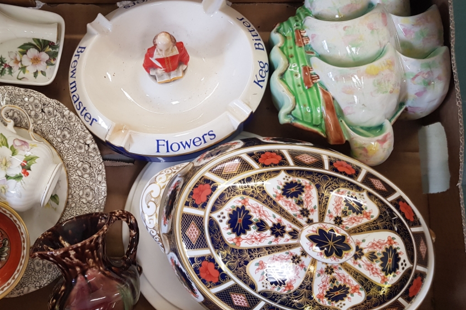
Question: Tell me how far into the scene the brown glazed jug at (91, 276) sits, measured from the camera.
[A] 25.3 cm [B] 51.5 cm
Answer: [B]

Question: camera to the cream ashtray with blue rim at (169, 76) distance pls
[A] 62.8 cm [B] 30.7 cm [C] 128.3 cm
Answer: [A]

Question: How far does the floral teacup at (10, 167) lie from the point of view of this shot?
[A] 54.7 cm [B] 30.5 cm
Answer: [A]

